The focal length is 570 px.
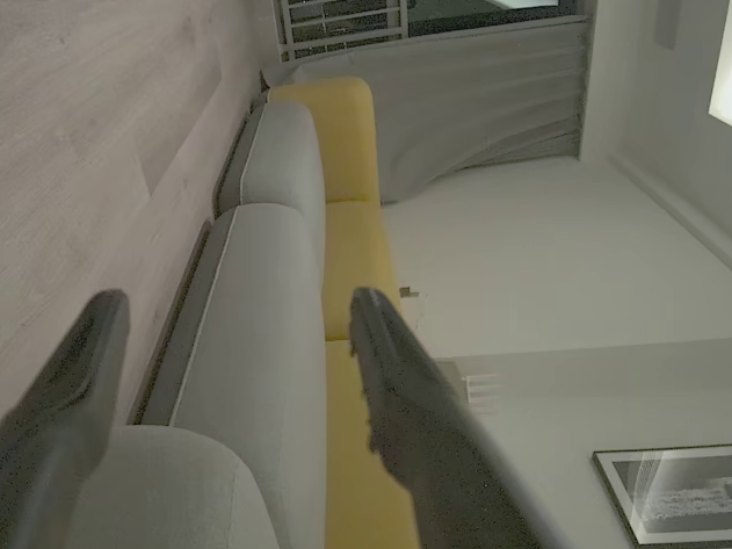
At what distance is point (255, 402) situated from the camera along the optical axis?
1131 millimetres

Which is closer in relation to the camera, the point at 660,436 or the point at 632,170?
the point at 660,436

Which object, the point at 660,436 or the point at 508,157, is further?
the point at 508,157

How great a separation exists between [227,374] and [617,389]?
2.147m

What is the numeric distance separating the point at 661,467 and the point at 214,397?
6.738 feet

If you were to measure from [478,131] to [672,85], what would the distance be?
1.182 meters

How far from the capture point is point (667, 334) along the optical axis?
9.010 ft

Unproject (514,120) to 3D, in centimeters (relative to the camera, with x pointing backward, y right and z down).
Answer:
(-404.2, 98.5, -105.7)

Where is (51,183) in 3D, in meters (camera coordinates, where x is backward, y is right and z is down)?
(-0.881, -0.533, -0.153)

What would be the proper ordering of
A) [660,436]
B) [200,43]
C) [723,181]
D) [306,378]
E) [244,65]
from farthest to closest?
[723,181]
[244,65]
[660,436]
[200,43]
[306,378]

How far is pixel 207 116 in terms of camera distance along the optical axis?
2.026m

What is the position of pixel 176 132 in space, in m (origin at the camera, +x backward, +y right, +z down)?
(-1.639, -0.573, -0.433)

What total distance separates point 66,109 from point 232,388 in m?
0.637

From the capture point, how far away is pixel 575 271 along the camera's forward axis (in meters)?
3.165

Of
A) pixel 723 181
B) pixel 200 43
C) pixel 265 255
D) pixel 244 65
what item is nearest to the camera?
pixel 265 255

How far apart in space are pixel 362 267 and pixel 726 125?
2.333 m

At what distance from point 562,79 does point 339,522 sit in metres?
3.387

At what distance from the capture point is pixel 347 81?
305.1cm

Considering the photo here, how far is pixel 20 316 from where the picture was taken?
768 mm

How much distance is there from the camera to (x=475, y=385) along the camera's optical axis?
2.666m

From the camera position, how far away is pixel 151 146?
4.571 ft

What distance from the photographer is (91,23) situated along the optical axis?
42.46 inches

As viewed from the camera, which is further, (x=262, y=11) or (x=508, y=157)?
(x=508, y=157)
